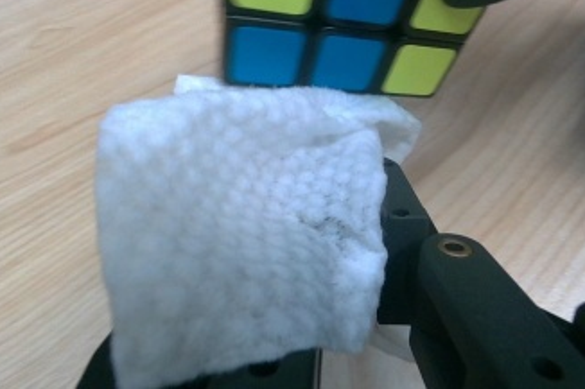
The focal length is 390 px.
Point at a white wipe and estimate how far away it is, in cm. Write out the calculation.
Location: (241, 178)
Edges: (99, 233), (381, 233)
Span in pixels = 381 - 99 = 282 px
Actual span ≈ 4.7 cm
Depth = focal length × actual span / span in pixels = 390 × 4.7 / 282 = 6.5 cm
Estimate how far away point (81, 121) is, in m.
0.16
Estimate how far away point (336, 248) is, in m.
0.07
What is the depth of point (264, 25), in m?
0.08
